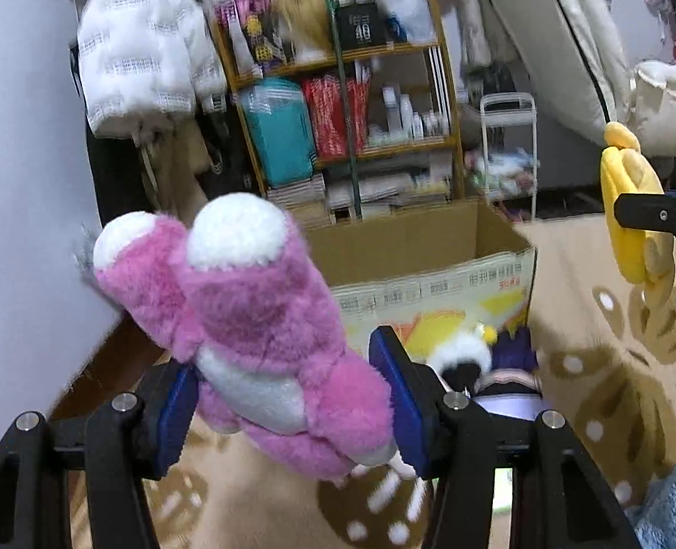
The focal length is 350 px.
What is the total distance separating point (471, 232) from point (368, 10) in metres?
0.85

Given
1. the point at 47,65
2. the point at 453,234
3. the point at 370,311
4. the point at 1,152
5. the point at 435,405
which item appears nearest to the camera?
the point at 435,405

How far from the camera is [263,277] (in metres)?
0.07

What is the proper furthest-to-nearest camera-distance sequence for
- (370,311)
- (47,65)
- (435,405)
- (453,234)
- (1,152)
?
(47,65), (1,152), (453,234), (370,311), (435,405)

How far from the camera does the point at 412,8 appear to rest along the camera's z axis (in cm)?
82.6

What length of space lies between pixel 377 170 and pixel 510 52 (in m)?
0.71

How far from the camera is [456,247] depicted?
1.429 feet

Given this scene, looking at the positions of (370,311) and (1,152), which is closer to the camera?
(370,311)

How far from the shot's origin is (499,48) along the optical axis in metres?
0.99

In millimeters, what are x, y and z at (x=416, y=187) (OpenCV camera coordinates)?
(277, -294, 1158)

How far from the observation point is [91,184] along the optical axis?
96.5cm

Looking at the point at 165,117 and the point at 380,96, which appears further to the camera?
the point at 380,96

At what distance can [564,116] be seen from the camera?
2.836 feet

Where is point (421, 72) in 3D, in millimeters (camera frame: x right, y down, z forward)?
(342, -746, 1134)

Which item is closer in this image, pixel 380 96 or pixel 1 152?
pixel 1 152

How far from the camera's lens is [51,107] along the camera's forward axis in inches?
30.08

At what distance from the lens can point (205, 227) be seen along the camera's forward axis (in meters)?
0.07

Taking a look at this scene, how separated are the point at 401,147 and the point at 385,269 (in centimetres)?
74.6

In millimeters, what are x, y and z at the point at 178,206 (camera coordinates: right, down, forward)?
(-499, -211, 1000)

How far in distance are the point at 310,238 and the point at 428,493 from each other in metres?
0.31

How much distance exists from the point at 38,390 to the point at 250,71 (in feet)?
3.94

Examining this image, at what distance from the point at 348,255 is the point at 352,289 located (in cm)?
14.7

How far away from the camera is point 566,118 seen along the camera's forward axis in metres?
0.86
